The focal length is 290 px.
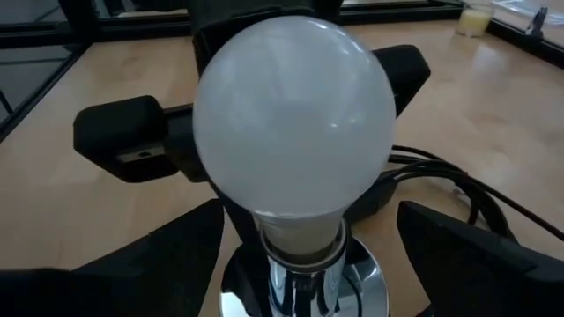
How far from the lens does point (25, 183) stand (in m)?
0.258

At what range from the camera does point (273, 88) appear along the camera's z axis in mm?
67

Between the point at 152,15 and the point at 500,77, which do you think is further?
the point at 152,15

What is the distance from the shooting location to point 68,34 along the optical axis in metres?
0.493

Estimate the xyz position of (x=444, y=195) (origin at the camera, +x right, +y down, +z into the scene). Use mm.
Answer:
(137, 30, 244)

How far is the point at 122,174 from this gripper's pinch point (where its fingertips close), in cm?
12.3

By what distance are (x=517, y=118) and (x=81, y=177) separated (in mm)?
465

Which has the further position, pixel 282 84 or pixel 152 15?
pixel 152 15

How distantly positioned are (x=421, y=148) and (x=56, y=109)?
0.427 meters

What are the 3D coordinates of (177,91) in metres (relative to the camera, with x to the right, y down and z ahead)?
(-0.140, -0.091, 0.379)

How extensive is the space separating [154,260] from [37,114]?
39.8cm

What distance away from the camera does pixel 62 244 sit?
0.693 feet

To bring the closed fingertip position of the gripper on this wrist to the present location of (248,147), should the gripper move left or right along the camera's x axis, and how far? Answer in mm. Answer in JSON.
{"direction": "left", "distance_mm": 19}

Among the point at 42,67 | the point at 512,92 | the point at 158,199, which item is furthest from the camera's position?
the point at 42,67

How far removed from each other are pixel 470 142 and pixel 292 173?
29.7cm

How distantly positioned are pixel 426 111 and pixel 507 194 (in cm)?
13.0

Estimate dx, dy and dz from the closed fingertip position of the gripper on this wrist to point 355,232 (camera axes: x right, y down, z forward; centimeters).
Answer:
(4.4, 3.6, 10.9)

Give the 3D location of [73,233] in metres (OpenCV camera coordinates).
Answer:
(-0.161, 0.057, 0.218)

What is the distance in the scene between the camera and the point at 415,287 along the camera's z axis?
185 millimetres

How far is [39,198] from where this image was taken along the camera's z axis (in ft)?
0.802

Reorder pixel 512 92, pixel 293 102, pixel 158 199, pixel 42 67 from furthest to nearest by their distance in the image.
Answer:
pixel 42 67, pixel 512 92, pixel 158 199, pixel 293 102

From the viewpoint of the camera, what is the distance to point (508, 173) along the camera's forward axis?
10.34 inches

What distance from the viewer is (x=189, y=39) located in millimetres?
517

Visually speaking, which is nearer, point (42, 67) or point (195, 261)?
point (195, 261)

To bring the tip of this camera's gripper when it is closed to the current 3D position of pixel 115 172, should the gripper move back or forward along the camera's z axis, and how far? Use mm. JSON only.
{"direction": "forward", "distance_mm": 56}

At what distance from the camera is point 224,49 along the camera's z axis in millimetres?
74

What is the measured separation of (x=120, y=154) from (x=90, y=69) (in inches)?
15.16
